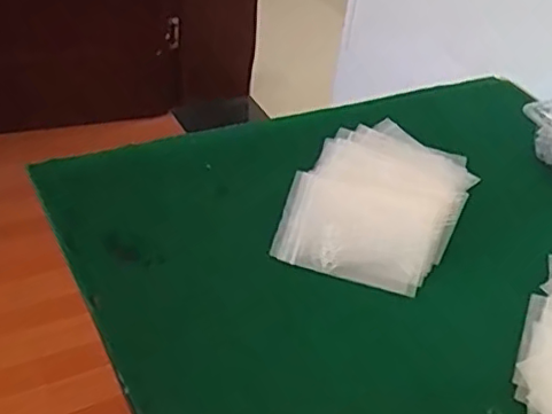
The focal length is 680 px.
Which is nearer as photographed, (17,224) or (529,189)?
(529,189)

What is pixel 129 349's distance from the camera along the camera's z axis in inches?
20.56

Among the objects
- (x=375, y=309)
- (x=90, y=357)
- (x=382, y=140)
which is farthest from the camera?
(x=90, y=357)

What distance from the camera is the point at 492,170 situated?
727 millimetres

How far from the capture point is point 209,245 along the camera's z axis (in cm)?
58.5

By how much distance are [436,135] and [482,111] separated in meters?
0.106

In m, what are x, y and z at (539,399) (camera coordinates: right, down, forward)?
(0.190, 0.139, 0.476)

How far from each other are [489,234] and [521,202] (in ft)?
0.274

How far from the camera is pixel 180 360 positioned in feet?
1.722

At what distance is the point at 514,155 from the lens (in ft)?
2.475

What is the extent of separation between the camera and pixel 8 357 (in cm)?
136.4

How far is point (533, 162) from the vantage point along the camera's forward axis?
744mm

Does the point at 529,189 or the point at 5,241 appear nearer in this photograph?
the point at 529,189

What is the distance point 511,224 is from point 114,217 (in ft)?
1.227

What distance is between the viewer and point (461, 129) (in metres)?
0.774

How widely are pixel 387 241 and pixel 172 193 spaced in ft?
0.629

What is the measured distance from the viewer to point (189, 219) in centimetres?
59.3

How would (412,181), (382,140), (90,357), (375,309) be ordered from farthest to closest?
(90,357) → (382,140) → (412,181) → (375,309)

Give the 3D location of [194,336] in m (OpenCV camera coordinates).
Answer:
(-0.064, 0.103, 0.537)

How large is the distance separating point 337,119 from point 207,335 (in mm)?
286

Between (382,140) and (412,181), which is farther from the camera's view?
(382,140)

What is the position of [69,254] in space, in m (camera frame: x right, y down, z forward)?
(-0.163, 0.037, 0.543)

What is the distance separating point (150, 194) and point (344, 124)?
0.232 metres
